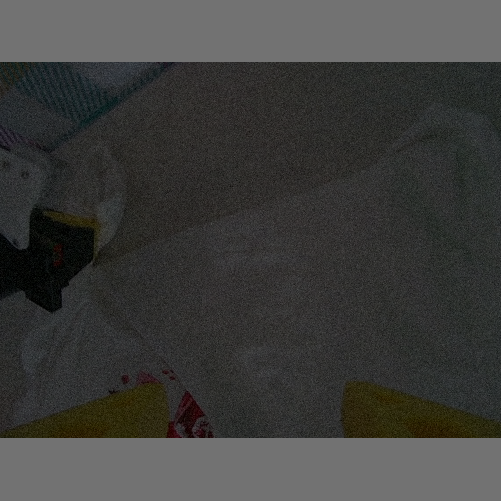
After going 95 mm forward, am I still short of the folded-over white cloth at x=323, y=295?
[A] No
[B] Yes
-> B
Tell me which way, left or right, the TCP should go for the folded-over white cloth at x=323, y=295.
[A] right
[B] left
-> A
